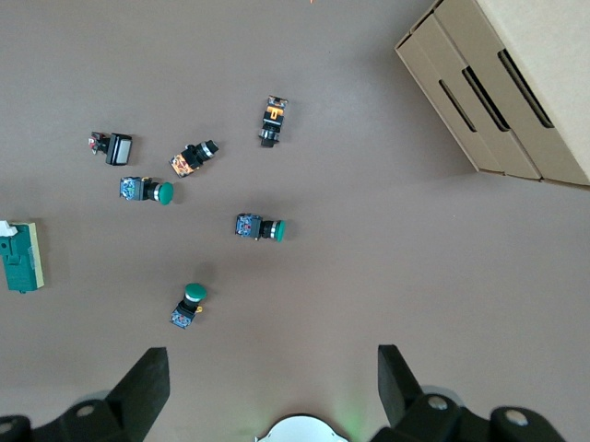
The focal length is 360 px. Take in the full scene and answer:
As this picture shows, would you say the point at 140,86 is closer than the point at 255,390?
Yes

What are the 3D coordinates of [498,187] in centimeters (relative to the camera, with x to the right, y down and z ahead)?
(33.5, -5.9, 59.1)

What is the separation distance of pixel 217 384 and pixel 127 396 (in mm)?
642

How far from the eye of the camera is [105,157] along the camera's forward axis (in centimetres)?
60.1

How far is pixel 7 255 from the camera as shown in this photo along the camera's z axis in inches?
23.61

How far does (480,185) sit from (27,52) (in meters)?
0.77

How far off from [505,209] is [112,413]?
0.64m

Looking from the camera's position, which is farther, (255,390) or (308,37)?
(255,390)

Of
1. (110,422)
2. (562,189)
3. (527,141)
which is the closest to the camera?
(110,422)

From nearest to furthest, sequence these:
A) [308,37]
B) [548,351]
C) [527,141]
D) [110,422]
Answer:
[110,422], [527,141], [308,37], [548,351]

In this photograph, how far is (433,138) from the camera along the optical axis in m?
0.58

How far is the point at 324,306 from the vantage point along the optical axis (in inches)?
25.53

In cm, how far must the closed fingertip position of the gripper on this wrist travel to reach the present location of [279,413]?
62.7

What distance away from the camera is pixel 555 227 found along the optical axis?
0.60 meters

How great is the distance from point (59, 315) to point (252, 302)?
14.57 inches

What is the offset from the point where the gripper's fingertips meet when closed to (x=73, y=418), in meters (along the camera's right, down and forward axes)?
(-0.053, -0.004, -0.064)

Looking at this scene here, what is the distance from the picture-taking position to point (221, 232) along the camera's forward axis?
0.62 metres

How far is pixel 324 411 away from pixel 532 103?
628 mm

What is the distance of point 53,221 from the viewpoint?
629 mm

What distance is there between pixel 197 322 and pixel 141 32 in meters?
0.50

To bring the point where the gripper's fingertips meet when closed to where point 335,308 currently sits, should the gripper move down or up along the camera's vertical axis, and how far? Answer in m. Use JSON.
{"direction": "down", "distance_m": 0.096}

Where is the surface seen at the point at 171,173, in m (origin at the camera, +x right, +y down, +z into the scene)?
(-0.214, -0.083, 0.604)

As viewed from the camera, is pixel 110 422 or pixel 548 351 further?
pixel 548 351

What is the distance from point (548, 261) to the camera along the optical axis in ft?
2.02

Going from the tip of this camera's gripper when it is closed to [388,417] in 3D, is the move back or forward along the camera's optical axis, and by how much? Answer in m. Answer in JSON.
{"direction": "back", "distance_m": 0.032}

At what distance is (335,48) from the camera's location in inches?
21.72

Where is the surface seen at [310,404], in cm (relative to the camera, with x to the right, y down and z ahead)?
(2.6, 35.8, 69.5)
